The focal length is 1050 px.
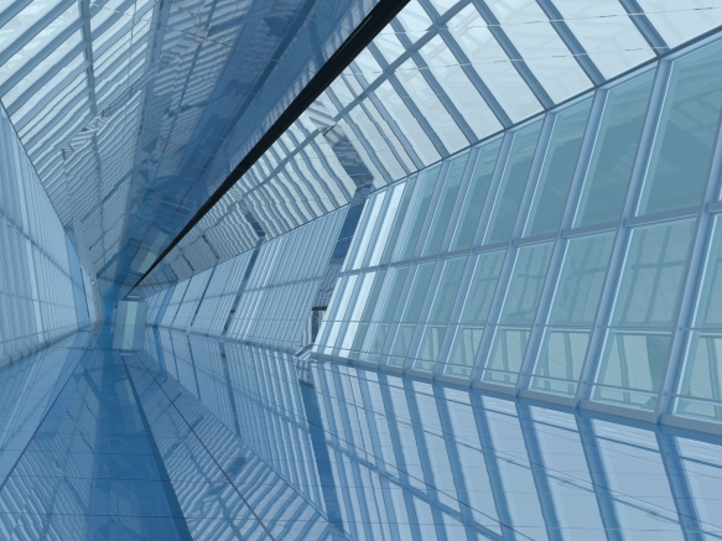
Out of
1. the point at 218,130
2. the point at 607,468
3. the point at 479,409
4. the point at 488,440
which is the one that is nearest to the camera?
the point at 607,468

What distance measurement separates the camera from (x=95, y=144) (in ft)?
73.1

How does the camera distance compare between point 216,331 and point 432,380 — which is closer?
point 432,380

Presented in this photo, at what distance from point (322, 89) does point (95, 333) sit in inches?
1245

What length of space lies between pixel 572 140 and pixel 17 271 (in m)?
23.3

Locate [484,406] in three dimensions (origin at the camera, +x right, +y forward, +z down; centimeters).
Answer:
(138, 1263, 143)

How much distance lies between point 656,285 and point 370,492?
32.4m

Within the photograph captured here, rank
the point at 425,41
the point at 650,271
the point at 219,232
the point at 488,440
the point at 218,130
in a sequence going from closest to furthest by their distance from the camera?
the point at 488,440
the point at 425,41
the point at 218,130
the point at 650,271
the point at 219,232

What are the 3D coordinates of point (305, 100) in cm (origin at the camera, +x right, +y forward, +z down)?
(-78, 1460, -231)

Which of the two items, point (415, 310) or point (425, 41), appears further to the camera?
point (415, 310)

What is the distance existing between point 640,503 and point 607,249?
101ft

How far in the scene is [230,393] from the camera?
1219 centimetres

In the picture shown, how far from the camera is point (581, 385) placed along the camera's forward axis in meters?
13.6

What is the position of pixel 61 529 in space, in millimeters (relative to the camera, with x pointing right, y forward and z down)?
(-1038, 4041, 851)

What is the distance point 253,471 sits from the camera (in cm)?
590

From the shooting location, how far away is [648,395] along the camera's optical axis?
35381mm

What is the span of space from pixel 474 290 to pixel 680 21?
2405cm

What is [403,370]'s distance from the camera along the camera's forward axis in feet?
70.0

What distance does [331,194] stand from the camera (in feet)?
96.9

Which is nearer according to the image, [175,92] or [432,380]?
[175,92]

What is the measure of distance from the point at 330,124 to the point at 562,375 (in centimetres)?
1945

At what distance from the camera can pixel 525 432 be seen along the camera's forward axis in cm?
942

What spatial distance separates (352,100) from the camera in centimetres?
1432
